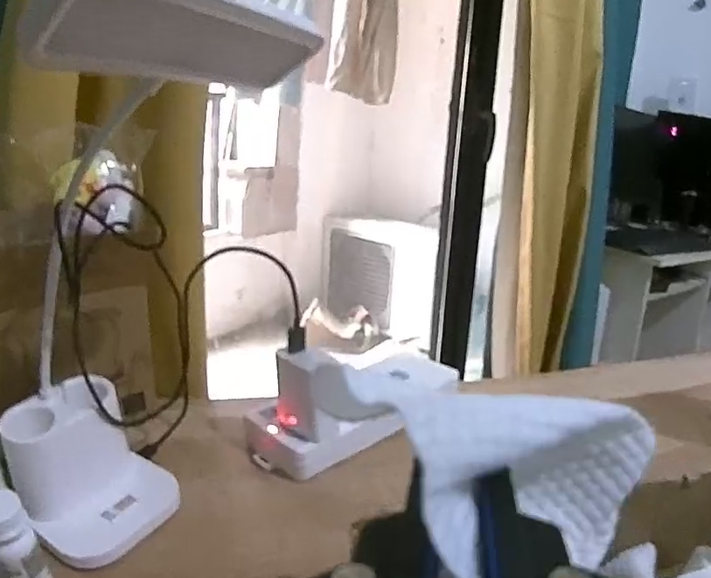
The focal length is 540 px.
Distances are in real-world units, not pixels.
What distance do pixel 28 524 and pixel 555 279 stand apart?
1.01 metres

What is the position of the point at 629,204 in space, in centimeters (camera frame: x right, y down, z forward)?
(89.2, -30.1, 160.2)

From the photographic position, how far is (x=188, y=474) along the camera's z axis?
0.36 meters

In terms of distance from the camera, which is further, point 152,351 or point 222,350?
point 222,350

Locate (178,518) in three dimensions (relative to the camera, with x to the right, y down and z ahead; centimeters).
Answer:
(-12.2, 14.5, 31.7)

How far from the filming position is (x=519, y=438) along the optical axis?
113 mm

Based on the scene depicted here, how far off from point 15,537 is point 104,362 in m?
0.18

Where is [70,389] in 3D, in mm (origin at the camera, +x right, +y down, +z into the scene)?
(-194, 61, 320)

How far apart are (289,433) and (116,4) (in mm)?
302

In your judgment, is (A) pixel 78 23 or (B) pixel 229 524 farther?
(B) pixel 229 524

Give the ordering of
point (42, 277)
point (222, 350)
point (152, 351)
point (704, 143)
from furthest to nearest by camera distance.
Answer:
point (222, 350) > point (704, 143) > point (152, 351) > point (42, 277)

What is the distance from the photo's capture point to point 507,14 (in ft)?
3.82

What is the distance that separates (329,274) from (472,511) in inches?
99.41

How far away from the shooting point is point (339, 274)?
2.58 meters

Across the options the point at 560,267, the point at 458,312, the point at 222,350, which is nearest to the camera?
the point at 560,267

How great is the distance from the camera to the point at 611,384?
0.50 meters

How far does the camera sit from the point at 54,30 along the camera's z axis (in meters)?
0.13

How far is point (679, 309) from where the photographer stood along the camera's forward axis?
4.790 feet

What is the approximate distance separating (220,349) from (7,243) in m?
2.12

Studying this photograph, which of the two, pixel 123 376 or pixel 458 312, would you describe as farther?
pixel 458 312

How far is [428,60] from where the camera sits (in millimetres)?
1607

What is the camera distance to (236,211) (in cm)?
243.8

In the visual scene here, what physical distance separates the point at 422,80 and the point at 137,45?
1.60 metres
